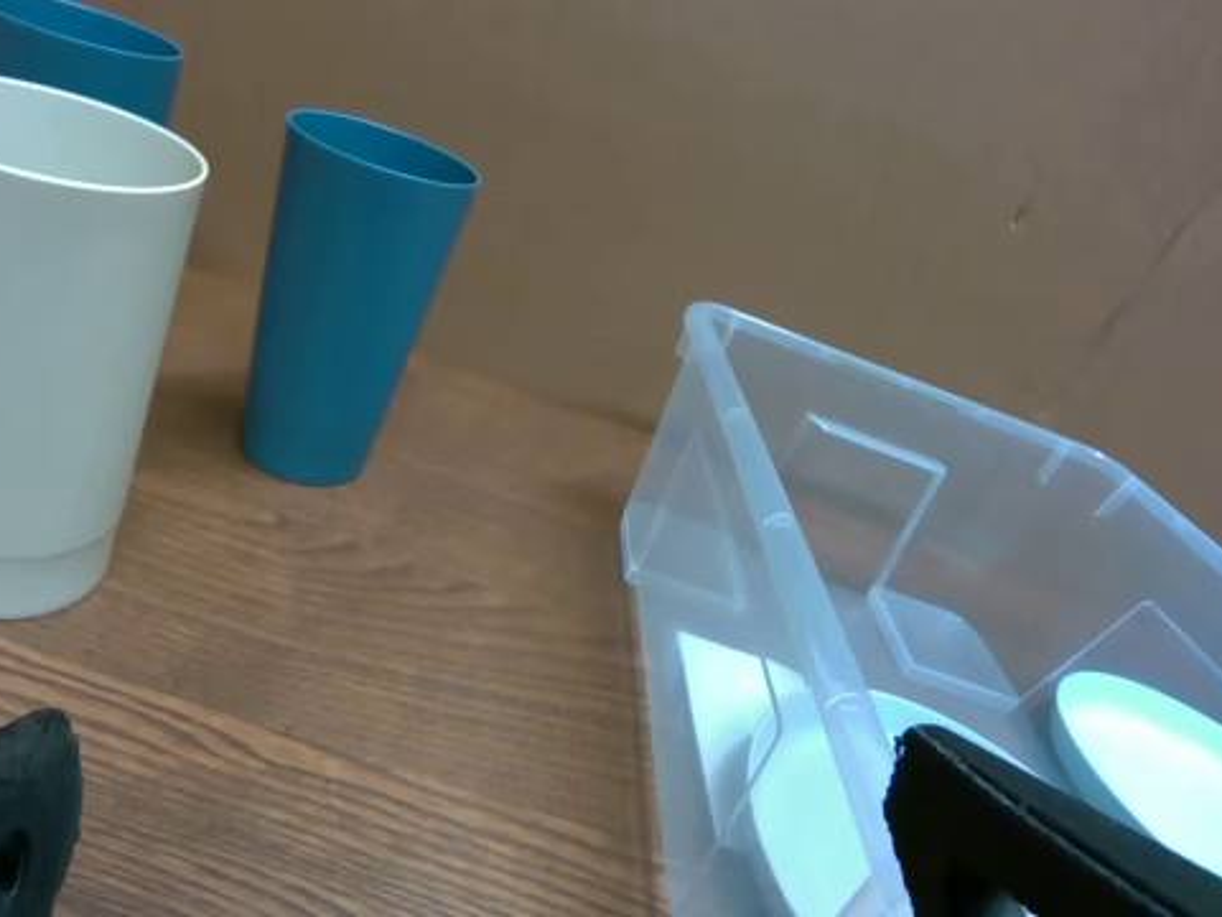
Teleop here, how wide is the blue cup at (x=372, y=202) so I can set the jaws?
Somewhere near 7.4cm.
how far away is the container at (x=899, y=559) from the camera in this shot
Roughly 51.2cm.
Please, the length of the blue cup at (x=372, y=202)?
18.0cm.
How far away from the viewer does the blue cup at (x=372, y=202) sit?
About 34.0cm from the camera.
